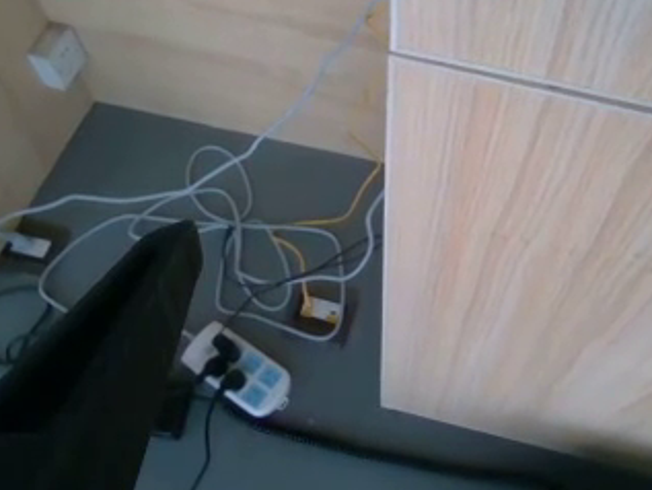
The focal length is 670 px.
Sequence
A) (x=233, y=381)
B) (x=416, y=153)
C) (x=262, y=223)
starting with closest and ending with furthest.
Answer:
(x=416, y=153), (x=233, y=381), (x=262, y=223)

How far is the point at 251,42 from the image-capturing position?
101.8 centimetres

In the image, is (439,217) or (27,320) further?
(27,320)

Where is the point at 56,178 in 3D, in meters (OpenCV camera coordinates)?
(-0.426, -0.106, 1.176)

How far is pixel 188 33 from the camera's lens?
1.049 meters

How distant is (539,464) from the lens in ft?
3.055

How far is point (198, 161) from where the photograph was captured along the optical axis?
1.179 metres

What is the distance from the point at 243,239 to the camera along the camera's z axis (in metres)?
1.106

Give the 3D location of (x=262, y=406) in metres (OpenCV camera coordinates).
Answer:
(-0.086, 0.228, 0.980)

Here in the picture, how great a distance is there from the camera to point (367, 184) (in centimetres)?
114.7

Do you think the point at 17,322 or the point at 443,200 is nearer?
the point at 443,200

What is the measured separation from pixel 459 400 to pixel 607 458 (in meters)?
0.232

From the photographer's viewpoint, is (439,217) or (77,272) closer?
(439,217)

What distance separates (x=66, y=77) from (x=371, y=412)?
701 millimetres

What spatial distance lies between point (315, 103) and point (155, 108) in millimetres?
301

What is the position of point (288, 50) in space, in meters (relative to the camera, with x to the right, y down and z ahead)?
(-0.049, -0.278, 1.011)

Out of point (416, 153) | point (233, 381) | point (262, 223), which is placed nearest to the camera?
point (416, 153)

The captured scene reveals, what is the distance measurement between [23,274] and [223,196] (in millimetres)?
316

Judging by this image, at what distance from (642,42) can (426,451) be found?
2.423 feet

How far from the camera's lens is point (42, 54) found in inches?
43.11

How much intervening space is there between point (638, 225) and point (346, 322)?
63.9 cm

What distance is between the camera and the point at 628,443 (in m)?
0.802

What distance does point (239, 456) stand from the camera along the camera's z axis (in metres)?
0.969
